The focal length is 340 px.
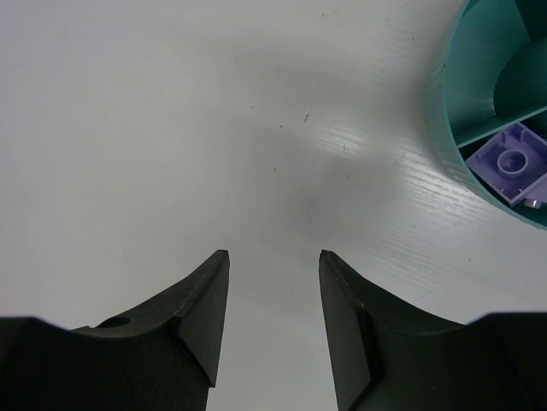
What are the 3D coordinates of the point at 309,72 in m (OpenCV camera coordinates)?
(0.023, -0.106, 0.258)

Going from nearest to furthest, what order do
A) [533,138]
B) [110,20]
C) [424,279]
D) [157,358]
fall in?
1. [157,358]
2. [533,138]
3. [424,279]
4. [110,20]

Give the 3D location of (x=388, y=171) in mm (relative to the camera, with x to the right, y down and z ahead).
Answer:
(83, -29, 257)

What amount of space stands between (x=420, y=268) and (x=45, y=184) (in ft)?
1.216

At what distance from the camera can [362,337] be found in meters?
0.076

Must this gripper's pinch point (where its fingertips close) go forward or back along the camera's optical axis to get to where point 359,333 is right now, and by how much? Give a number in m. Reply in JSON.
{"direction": "back", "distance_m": 0.071}

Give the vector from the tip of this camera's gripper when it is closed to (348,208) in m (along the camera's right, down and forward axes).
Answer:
(0.058, -0.023, 0.122)

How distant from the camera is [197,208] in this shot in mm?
305

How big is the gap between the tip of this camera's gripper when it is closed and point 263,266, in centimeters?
15.4

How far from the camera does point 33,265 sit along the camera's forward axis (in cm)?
37.3

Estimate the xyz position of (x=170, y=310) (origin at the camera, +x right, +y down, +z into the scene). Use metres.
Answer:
(-0.027, 0.025, 0.083)

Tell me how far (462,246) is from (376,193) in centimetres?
7.6

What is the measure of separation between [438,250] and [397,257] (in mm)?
31

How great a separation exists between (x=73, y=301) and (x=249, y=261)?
21.8cm

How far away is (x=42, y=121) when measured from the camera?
1.087 feet

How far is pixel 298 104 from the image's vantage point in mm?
265

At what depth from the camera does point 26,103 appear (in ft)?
1.090

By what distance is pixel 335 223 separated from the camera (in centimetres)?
27.6

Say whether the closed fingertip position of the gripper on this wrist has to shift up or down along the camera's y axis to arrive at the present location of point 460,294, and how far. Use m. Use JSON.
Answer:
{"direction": "down", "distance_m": 0.044}

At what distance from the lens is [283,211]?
285 mm

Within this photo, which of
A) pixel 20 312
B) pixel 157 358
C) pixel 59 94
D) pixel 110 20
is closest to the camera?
pixel 157 358

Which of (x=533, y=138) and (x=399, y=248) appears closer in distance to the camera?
(x=533, y=138)

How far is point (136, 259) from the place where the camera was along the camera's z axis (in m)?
0.334

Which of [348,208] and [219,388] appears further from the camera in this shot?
[219,388]

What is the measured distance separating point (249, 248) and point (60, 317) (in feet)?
0.823

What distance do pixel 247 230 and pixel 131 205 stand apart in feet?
0.394
